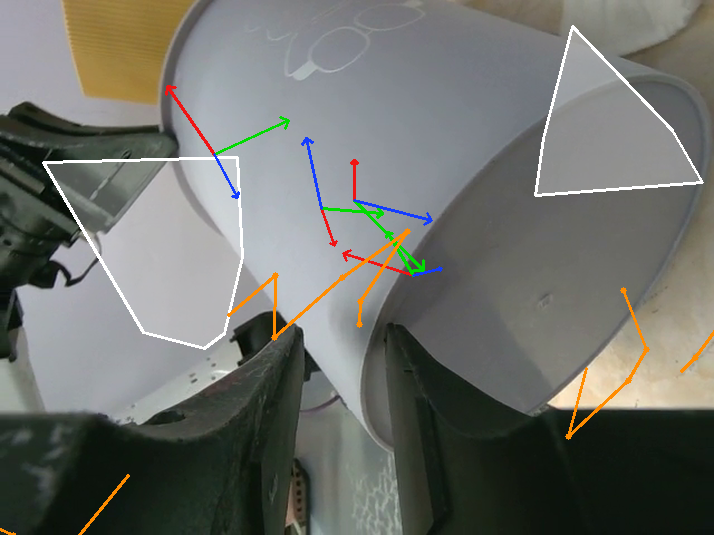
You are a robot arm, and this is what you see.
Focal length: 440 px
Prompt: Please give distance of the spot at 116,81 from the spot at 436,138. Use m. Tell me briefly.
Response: About 0.50 meters apart.

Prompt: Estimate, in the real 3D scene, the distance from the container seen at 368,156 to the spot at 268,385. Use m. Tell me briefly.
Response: approx 0.09 meters

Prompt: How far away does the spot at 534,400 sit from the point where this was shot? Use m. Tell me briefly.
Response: About 0.24 meters.

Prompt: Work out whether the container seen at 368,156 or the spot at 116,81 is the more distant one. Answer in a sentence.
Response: It would be the spot at 116,81.

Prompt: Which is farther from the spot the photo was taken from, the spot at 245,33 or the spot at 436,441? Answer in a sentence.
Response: That would be the spot at 245,33.

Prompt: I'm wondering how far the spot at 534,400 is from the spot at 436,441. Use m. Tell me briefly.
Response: About 0.20 meters, straight-line.

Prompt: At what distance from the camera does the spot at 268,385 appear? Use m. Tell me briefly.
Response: Maybe 0.09 meters.

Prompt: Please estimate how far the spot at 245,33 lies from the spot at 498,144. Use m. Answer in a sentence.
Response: It's about 0.18 meters.

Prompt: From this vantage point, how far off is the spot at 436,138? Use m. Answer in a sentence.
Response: The depth is 0.14 meters.

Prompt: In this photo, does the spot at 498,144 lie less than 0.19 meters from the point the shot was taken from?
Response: Yes

